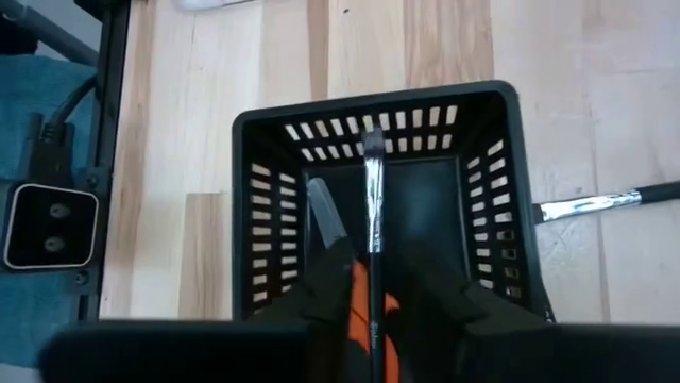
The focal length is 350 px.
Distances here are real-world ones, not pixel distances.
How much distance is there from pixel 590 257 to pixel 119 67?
0.977ft

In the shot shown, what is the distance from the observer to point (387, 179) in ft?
0.593

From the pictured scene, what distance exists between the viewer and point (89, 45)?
239mm

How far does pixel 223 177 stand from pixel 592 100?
19.9 centimetres

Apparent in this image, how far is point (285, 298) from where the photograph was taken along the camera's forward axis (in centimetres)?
6.7

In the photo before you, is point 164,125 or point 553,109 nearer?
point 553,109

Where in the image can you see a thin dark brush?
[371, 213]

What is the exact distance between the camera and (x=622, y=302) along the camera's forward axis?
0.154 metres

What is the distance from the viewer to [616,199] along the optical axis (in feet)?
0.520

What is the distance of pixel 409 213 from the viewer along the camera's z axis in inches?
6.93

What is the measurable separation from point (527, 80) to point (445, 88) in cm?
7.6

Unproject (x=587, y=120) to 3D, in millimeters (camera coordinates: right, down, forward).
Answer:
(121, -35, 167)

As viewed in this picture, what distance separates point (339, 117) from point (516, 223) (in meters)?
0.076

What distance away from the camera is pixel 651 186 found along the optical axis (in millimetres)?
157

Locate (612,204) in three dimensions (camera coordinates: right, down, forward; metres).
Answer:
(0.127, 0.006, 0.159)

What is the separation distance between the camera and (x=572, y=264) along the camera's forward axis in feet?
0.525

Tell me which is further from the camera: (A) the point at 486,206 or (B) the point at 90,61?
(B) the point at 90,61

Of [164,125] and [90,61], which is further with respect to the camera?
[90,61]
